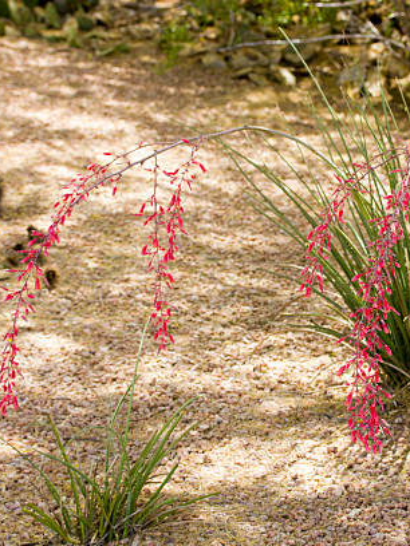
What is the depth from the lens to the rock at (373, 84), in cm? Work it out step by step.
Opposite edges: (374, 71), (374, 97)
Real size across the line of sight ≈ 14.8 cm
Apparent size = 97 − 71 = 26 px
Focal length ≈ 790 px
Distance from the camera = focal length × real size / apparent size = 790 × 14.8 / 26 = 449.7 cm
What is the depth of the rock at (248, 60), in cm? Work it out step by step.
Opposite edges: (228, 62), (267, 58)
Real size across the line of sight ≈ 23.7 cm
Apparent size = √((267 − 228)² + (62 − 58)²) = 39 px
Distance from the camera = focal length × real size / apparent size = 790 × 23.7 / 39 = 480.1 cm
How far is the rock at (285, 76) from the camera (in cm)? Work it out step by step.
Opposite edges: (270, 72), (296, 79)
Real size across the line of sight ≈ 16.1 cm
Apparent size = √((296 − 270)² + (79 − 72)²) = 27 px
Distance from the camera = focal length × real size / apparent size = 790 × 16.1 / 27 = 471.1 cm
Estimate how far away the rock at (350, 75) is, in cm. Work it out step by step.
Opposite edges: (339, 74), (366, 74)
Real size across the line of sight ≈ 15.5 cm
Apparent size = 366 − 339 = 27 px
Distance from the camera = focal length × real size / apparent size = 790 × 15.5 / 27 = 453.5 cm
